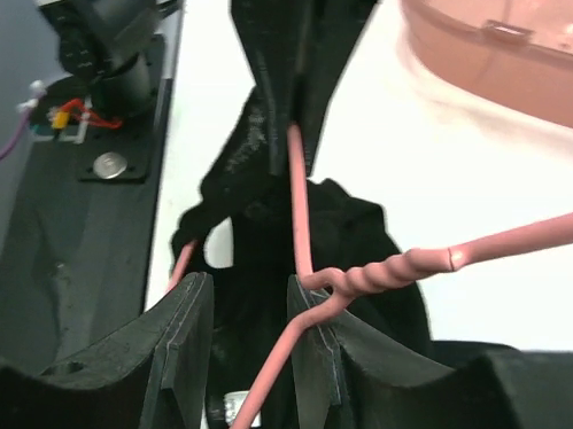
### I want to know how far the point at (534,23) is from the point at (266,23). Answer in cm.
53.7cm.

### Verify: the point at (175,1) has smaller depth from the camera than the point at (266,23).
No.

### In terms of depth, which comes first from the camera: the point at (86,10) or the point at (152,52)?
The point at (86,10).

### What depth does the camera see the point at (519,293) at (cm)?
39.1cm.

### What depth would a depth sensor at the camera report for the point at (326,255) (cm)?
34.3cm.

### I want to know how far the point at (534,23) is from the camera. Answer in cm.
55.9cm.

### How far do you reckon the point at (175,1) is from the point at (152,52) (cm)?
6.8cm.

